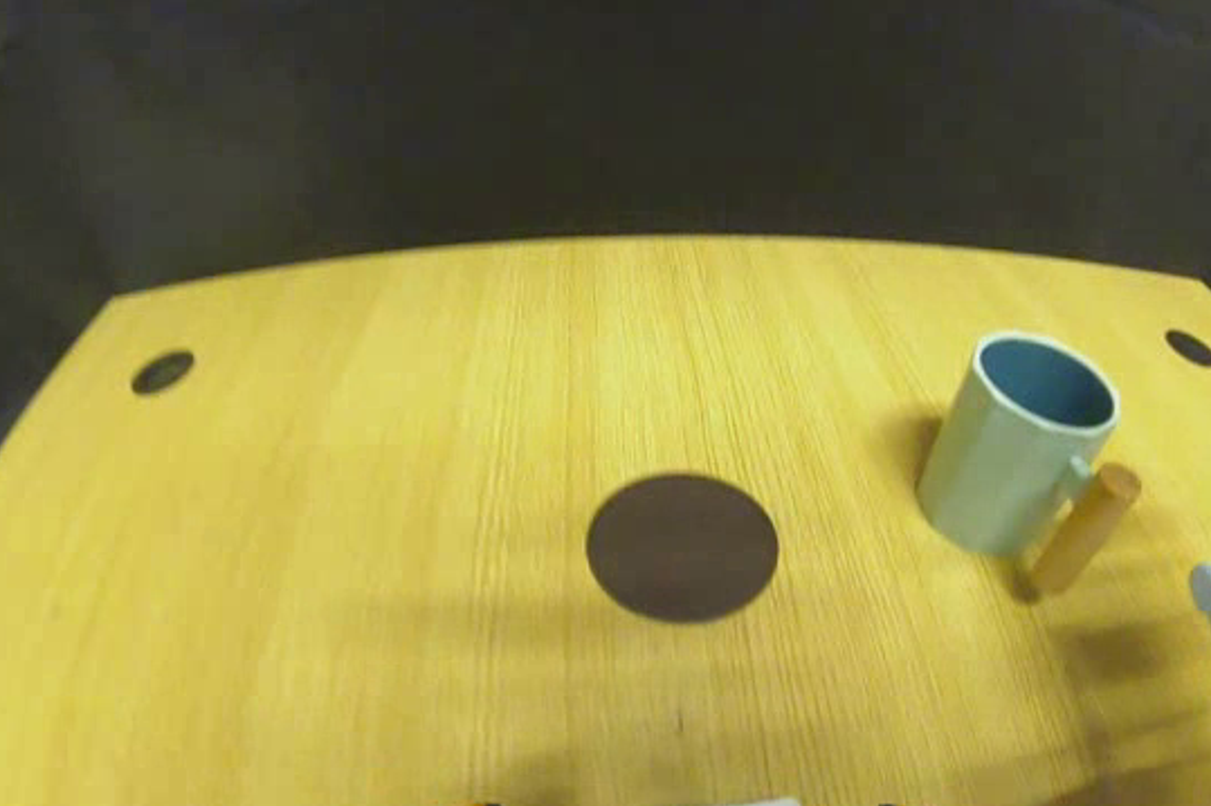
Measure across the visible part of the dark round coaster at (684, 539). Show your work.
Physical span: about 8.8 cm
Edges: (587, 548), (776, 548)
Span in the image = 776 - 587 = 189 px
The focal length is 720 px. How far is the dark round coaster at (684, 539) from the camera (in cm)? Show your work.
Depth = focal length * physical span / span in the image = 720 * 8.8 / 189 = 33.5 cm
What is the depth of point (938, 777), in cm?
25.9
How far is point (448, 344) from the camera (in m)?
0.434
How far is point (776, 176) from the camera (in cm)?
47.9
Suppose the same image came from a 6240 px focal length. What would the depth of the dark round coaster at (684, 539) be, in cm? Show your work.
Depth = focal length * physical span / span in the image = 6240 * 8.8 / 189 = 290.5 cm
